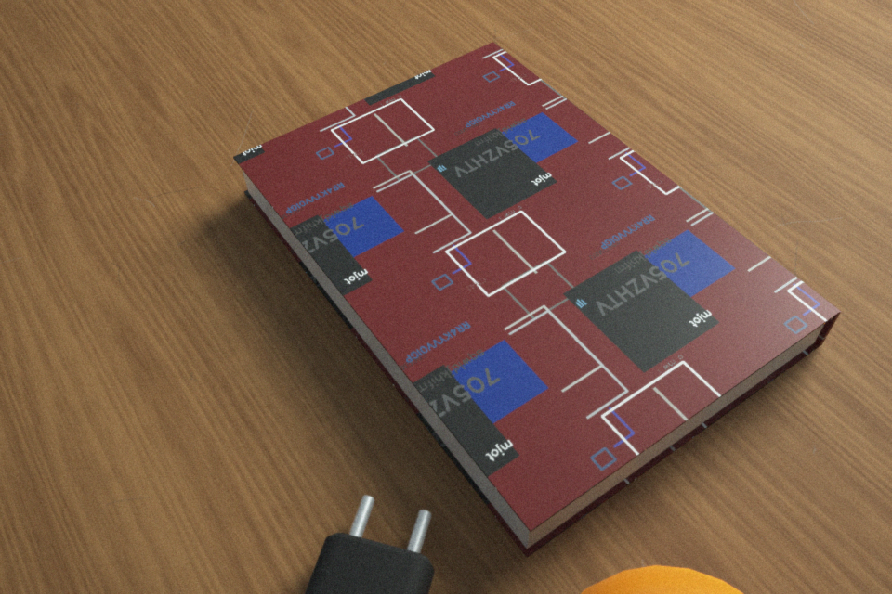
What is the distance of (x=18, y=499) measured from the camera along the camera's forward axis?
0.886ft

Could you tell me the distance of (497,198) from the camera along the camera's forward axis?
0.322m

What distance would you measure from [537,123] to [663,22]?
0.133 m

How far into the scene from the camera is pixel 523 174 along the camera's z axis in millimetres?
330

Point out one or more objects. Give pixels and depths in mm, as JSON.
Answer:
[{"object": "book", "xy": [530, 283], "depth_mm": 294}]

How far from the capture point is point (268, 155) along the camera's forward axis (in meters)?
0.342

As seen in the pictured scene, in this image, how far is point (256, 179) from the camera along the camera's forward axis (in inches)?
13.12

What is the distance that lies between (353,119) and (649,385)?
0.177 metres

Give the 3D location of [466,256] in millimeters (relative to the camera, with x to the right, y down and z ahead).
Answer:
(8, -15, 303)

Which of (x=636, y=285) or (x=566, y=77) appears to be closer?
(x=636, y=285)

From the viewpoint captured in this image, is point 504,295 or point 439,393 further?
point 504,295

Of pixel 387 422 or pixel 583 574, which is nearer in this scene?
pixel 583 574

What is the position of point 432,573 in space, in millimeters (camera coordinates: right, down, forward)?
(-4, 83, 241)

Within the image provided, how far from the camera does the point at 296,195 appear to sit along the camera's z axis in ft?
1.071

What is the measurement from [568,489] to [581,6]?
29.8 centimetres

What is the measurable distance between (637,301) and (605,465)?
0.067 m

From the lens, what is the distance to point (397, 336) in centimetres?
28.1

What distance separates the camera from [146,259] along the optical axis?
336 millimetres
